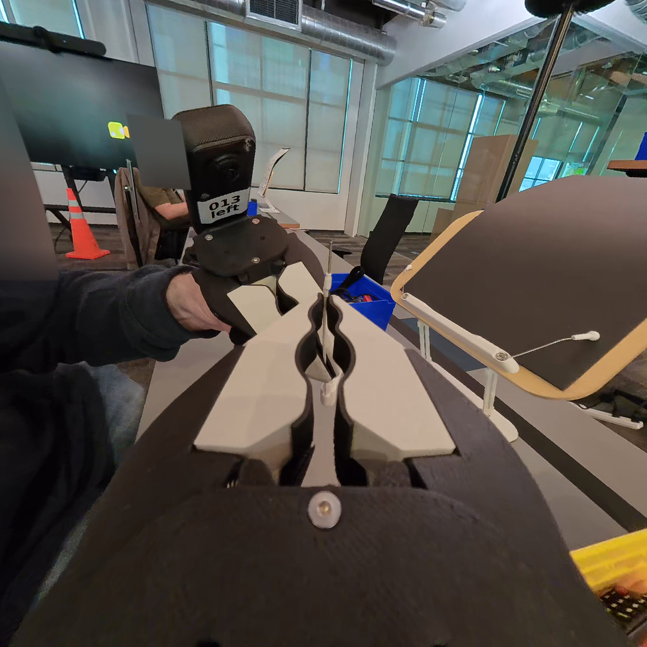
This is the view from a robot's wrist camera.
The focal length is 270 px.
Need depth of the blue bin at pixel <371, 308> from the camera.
65 centimetres
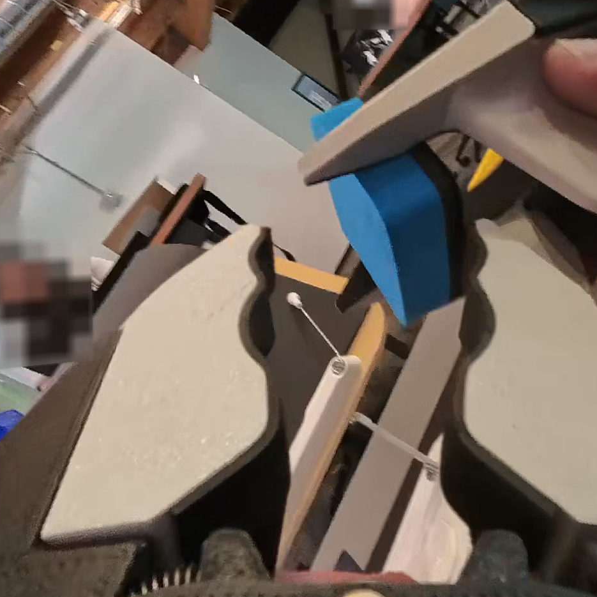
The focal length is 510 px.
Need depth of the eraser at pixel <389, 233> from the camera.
12 centimetres
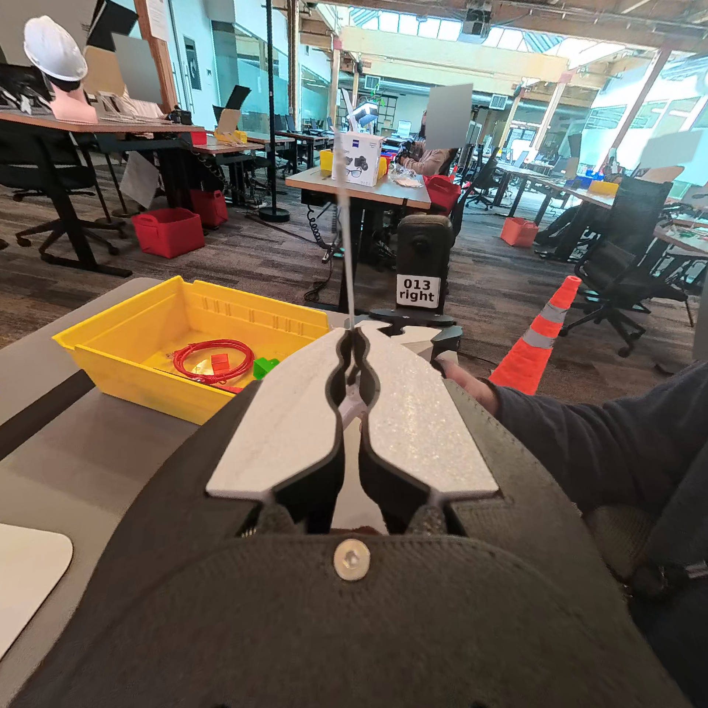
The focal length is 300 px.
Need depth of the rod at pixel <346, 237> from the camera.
16 centimetres
